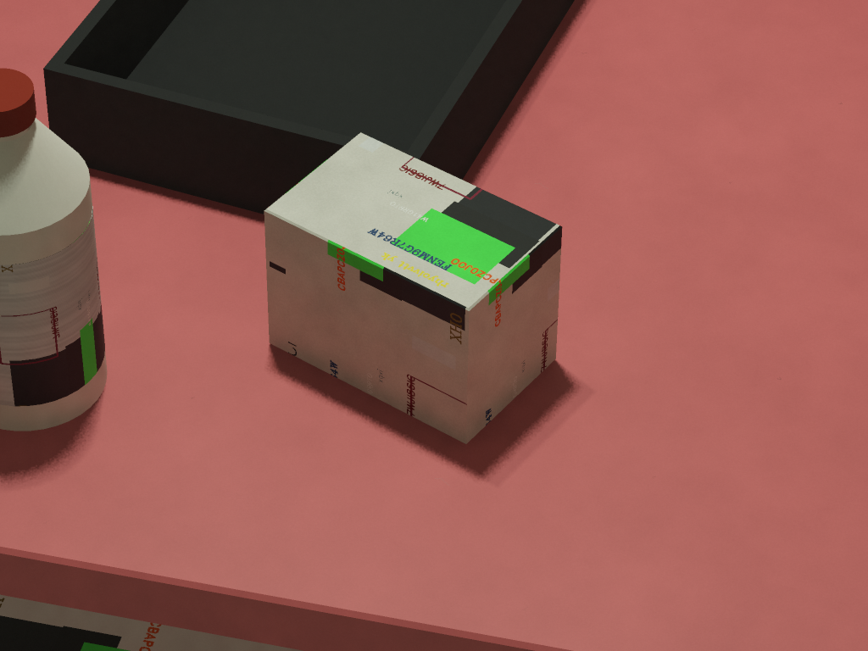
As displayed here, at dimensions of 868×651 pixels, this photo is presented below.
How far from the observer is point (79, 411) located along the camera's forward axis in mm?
1307

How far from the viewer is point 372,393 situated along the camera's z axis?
131.7 cm

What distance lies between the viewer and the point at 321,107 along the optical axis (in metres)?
1.470

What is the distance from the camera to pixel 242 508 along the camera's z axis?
1.266 metres

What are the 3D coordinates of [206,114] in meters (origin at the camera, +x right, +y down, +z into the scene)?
(-0.106, -0.098, 1.385)

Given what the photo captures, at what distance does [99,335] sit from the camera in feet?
4.267

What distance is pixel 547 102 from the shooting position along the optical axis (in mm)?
1479

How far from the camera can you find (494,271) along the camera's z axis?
126.2 centimetres

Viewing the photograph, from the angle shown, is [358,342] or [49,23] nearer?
[358,342]

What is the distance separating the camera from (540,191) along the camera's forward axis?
1427 millimetres

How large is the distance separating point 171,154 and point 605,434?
261 millimetres

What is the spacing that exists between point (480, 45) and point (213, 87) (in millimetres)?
145

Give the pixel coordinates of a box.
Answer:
(413, 286)

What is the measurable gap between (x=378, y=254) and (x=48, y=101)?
232 mm

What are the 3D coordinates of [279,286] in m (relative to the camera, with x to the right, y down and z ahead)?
(-0.068, -0.017, 1.315)

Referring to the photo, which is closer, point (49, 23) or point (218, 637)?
point (49, 23)

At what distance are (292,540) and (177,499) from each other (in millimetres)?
55

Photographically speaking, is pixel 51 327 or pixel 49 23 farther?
pixel 49 23
